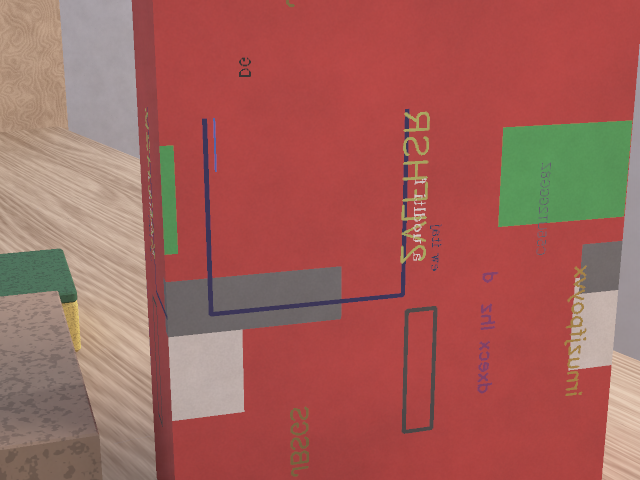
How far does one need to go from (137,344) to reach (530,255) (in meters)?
0.268

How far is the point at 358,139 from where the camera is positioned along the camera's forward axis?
1.114 feet

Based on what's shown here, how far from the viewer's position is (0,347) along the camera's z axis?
43.1cm

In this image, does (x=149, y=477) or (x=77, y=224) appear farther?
(x=77, y=224)

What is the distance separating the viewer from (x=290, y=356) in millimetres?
355

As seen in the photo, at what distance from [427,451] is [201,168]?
14.1cm

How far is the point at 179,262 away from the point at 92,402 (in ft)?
0.607

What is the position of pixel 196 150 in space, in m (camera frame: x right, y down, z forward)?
(-0.040, -0.029, 0.325)

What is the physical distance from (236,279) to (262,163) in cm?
4.1

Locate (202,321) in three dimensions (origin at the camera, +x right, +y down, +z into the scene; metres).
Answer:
(-0.040, 0.028, 0.342)

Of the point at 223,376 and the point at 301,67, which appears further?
the point at 223,376

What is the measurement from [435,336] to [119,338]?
0.256 metres

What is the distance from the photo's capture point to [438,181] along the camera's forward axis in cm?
35.2

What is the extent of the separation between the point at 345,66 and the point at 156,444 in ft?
0.582

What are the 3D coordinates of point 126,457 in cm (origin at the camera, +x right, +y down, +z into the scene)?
(-8.4, 9.5, 43.9)

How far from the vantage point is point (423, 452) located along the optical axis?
1.250 feet

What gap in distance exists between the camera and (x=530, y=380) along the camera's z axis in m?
0.386

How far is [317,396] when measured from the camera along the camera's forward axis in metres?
0.362

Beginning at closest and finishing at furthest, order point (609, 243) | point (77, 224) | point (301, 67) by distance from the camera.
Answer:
point (301, 67) → point (609, 243) → point (77, 224)

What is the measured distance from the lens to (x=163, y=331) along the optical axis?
35.2 centimetres

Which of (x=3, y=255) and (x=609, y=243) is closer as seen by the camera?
(x=609, y=243)

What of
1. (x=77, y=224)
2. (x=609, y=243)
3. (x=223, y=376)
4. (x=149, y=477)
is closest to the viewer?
(x=223, y=376)

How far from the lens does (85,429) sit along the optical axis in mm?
358
